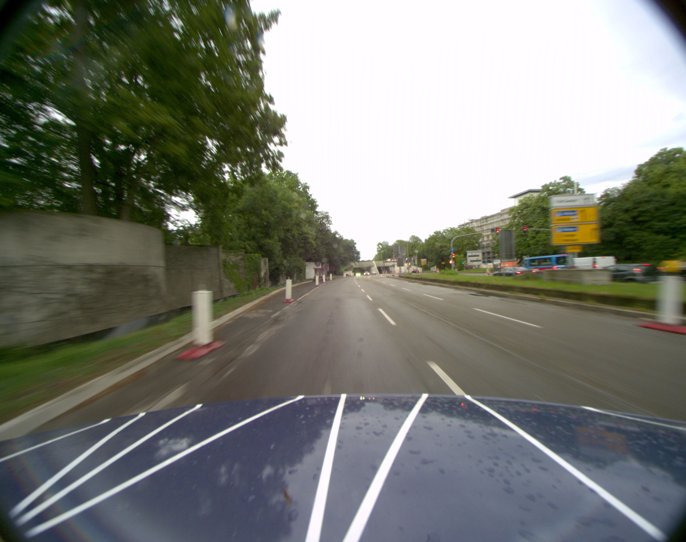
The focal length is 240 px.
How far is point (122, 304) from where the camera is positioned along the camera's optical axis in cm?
791

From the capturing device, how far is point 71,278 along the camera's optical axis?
22.6 ft

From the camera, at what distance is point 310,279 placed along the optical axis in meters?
48.5

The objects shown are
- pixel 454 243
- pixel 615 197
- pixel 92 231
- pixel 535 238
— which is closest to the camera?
pixel 92 231

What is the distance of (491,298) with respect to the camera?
13913 millimetres

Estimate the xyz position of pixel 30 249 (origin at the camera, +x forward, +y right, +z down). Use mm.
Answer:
(6395, -8345, -636)

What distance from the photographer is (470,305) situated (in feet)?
36.5

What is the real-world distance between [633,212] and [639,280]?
20.3 metres

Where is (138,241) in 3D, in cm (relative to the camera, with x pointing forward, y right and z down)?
(847, -725, -113)

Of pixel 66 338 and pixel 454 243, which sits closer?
pixel 66 338

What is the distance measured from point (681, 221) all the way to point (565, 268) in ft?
43.9

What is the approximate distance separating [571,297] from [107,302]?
652 inches

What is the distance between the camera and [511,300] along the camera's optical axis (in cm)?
1233

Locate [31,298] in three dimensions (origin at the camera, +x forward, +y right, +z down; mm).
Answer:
(6418, -8325, 661)

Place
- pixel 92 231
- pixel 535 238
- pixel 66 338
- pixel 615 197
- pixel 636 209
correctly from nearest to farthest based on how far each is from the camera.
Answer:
1. pixel 66 338
2. pixel 92 231
3. pixel 636 209
4. pixel 615 197
5. pixel 535 238

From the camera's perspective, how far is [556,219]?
11.8 metres

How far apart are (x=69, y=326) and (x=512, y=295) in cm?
1749

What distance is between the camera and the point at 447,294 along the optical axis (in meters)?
16.1

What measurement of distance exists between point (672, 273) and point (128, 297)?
49.1 feet

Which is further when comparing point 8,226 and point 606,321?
point 606,321

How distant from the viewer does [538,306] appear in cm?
1046

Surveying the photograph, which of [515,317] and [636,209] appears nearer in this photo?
[515,317]

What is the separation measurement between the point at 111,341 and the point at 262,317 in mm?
4251
